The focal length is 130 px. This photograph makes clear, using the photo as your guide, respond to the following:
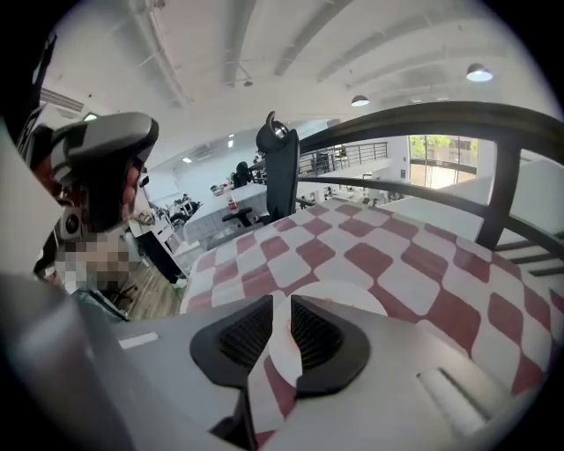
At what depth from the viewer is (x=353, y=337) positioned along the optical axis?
0.05m

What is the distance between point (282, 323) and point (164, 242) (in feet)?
5.26

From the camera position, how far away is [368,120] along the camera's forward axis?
29.9cm

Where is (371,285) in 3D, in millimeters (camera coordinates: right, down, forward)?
(140, 90, 174)

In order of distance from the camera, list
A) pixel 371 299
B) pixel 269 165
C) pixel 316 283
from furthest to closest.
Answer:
1. pixel 269 165
2. pixel 316 283
3. pixel 371 299

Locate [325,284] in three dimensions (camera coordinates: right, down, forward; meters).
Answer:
(0.069, 0.089, 0.194)

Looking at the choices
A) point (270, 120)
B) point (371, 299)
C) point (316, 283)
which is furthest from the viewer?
point (270, 120)

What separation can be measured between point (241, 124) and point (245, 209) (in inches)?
137.91

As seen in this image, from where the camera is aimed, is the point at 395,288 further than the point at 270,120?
No

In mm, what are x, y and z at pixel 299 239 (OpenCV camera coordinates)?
(47, 29, 344)

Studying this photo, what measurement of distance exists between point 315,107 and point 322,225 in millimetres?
5060

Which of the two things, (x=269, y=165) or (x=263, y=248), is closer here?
(x=263, y=248)

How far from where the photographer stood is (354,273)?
20.5 centimetres

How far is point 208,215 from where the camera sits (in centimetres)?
93.4

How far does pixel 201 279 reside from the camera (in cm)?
29.8

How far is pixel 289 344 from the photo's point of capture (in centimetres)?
13.5

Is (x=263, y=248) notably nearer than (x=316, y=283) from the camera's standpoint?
No

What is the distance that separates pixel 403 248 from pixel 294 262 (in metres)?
0.22

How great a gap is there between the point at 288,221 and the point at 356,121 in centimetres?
42.0

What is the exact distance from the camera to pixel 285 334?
14.8 cm

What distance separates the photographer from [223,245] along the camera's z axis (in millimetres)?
432

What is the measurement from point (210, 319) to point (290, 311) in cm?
14.9

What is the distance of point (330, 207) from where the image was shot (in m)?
0.46
